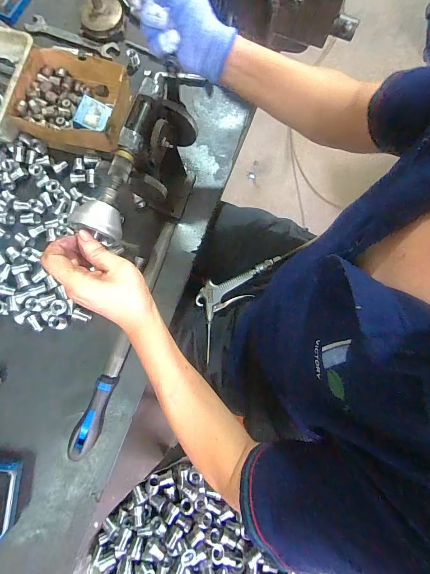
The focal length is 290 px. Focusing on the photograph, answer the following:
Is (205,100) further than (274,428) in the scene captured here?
Yes

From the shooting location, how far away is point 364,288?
19.8cm

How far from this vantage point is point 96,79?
50.8 cm

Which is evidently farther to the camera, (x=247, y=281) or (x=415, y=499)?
(x=247, y=281)

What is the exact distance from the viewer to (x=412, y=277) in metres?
0.198

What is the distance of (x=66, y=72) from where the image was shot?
0.497 m

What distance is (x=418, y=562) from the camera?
0.625 feet

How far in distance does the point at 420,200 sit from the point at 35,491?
559mm

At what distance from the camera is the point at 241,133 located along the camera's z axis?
0.525m

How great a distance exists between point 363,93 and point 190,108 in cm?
28.8

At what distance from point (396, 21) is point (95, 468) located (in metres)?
1.968

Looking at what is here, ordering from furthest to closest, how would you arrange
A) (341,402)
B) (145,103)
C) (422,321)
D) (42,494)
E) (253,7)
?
1. (253,7)
2. (42,494)
3. (145,103)
4. (341,402)
5. (422,321)

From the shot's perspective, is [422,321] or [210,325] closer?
[422,321]

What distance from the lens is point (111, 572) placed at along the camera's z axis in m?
0.425

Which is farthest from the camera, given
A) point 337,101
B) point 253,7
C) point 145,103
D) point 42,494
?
point 253,7

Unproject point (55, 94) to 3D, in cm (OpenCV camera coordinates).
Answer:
(-26.7, -32.2, 49.4)

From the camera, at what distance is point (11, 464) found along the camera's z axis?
0.392 m

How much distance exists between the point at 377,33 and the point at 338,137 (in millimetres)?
1423

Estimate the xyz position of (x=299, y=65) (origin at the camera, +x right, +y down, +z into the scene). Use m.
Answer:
(0.105, -0.276, 0.367)

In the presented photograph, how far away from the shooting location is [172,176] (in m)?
0.477

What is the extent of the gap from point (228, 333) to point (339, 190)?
2.656 ft

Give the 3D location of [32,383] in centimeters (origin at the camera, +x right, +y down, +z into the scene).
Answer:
(-27.5, 14.5, 44.4)
